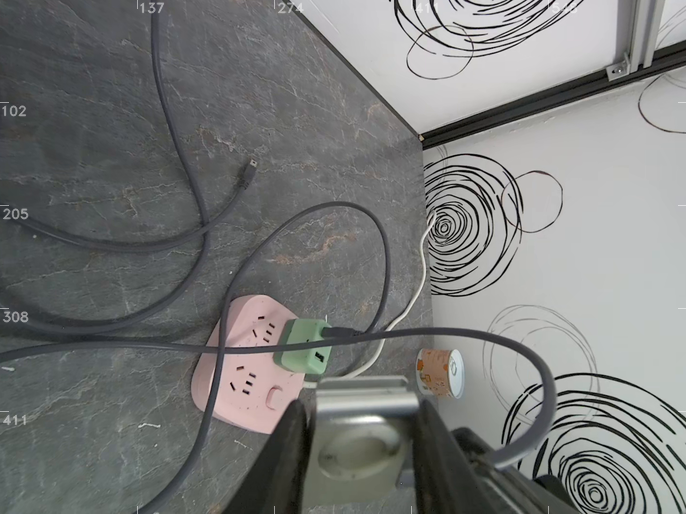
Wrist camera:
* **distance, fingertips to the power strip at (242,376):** 21.2 cm
